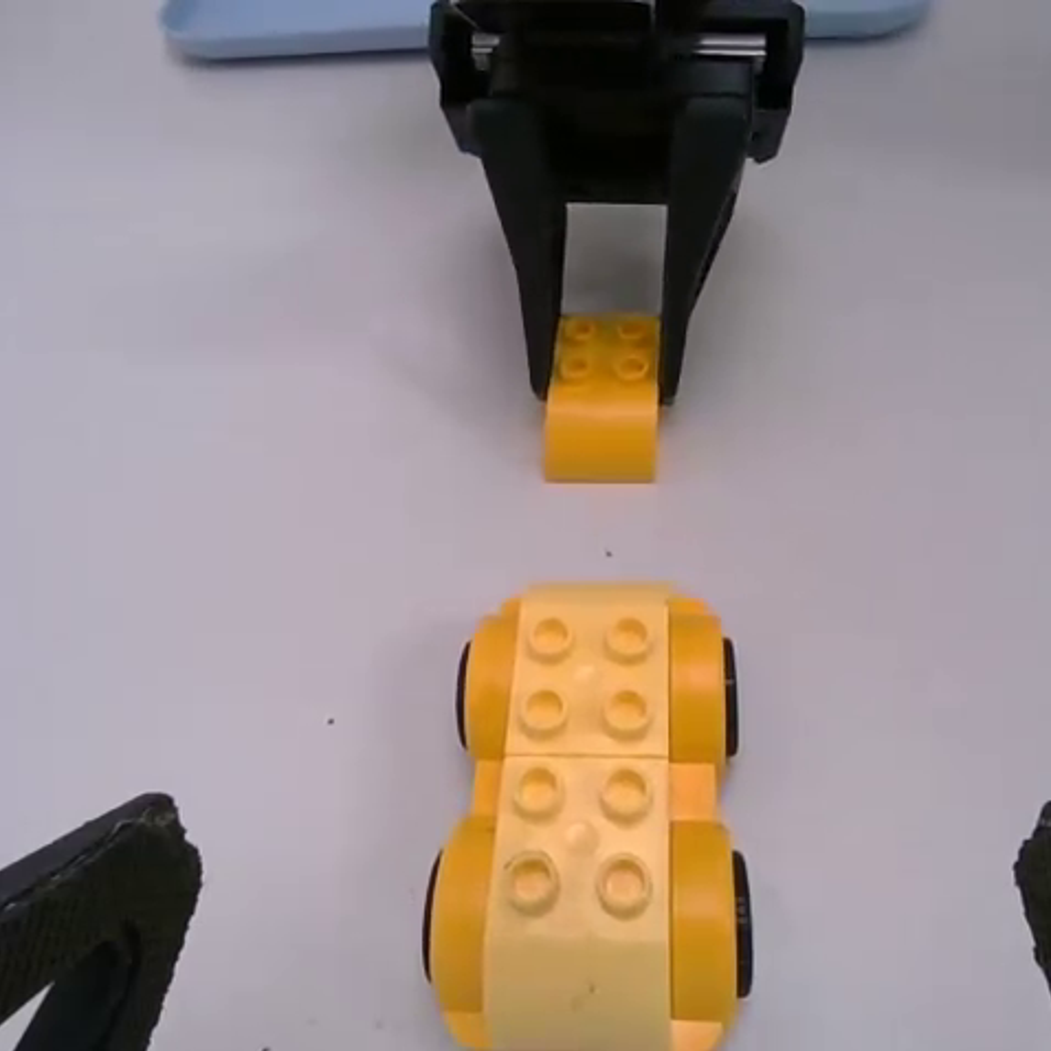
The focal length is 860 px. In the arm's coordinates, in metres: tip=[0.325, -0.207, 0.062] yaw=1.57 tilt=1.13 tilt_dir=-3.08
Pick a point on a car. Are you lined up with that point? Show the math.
Car: pixel (585, 816)
Where the gripper would land if lowered straight down: (652, 966)
Error right in the image ≈ -0.010 m
Error up in the image ≈ 0.024 m
Image right, in the arm's axes = (cos(yaw), sin(yaw)) = (cos(1.57), sin(1.57)) = (0.001, 1.000)
Image up, in the arm's axes = (-sin(yaw), cos(yaw)) = (-1.000, 0.001)
Move = error right × image right + error up × image up = -0.010 × (0.001, 1.000) + 0.024 × (-1.000, 0.001) = (-0.024, -0.010) m
New position = tip + move = (0.325, -0.207) + (-0.024, -0.010) = (0.301, -0.217) m
Length of the move = √((-0.024)² + (-0.010)²) = 0.026 m
Lined up (within 0.02 m)? 0.026 ≥ 0.02, so no
